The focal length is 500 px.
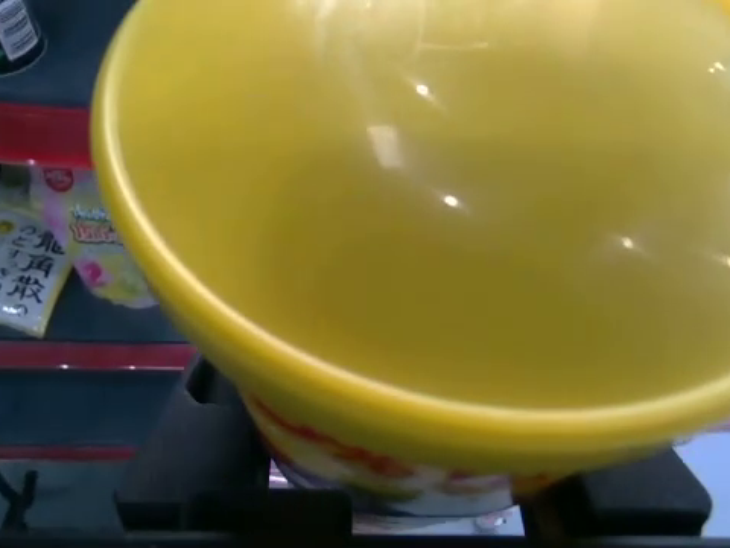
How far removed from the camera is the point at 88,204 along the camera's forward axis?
0.563m

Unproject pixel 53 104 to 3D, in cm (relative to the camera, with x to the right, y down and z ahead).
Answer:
(-20.0, -10.9, 30.8)

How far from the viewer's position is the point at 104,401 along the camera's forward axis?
99.2cm

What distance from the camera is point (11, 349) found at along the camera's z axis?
638 millimetres

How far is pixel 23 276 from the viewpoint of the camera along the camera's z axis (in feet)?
2.126

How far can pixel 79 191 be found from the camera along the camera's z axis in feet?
1.837

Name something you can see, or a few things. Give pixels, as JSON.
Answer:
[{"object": "broad yellow plastic lid", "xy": [449, 229]}]

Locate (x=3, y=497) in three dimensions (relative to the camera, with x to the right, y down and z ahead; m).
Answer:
(-0.733, 0.453, 0.964)

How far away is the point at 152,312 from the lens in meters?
0.689

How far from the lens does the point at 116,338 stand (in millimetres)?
664

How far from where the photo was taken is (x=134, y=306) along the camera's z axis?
26.92 inches

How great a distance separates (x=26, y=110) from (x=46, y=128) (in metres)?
0.015
